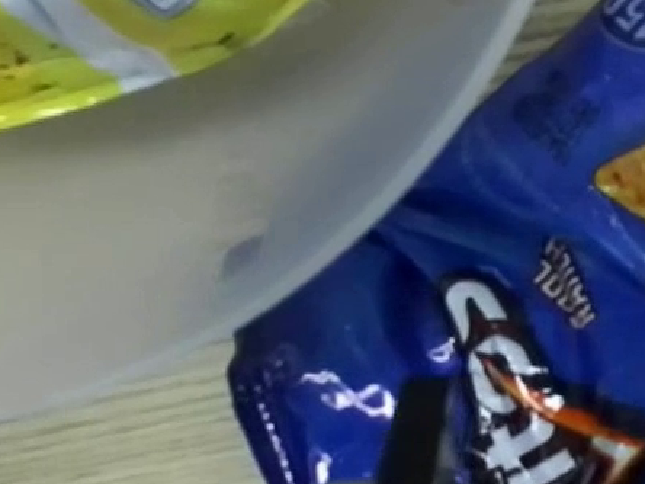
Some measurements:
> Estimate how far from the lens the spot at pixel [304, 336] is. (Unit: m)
Around 0.192 metres.
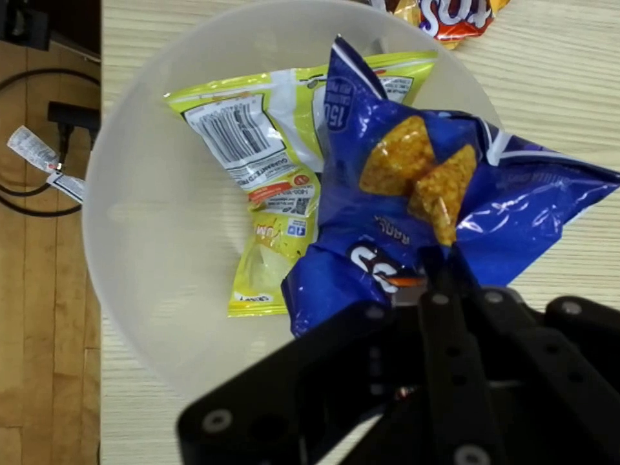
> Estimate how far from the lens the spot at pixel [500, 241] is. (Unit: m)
Around 0.155 metres.
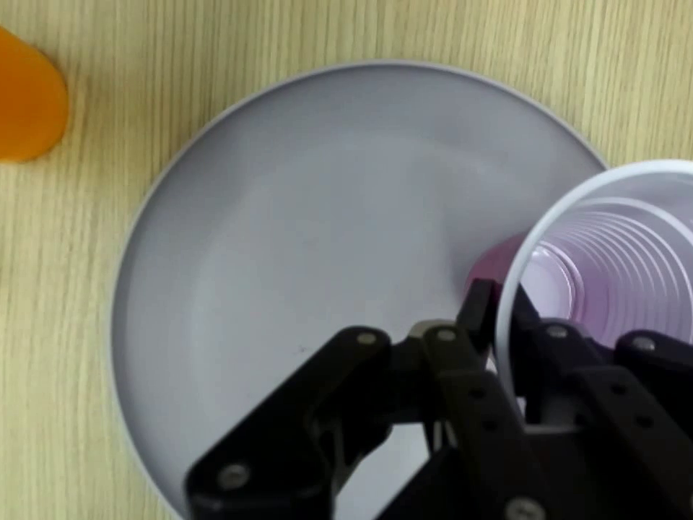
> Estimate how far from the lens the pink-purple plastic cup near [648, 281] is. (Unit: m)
Around 0.183 metres.
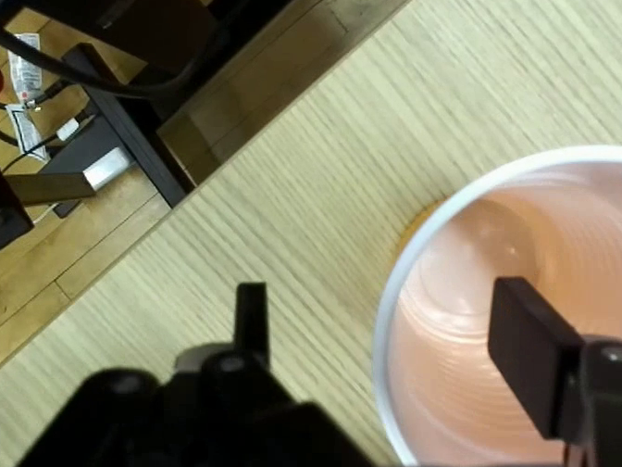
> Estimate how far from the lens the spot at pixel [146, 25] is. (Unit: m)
Around 0.542 metres.
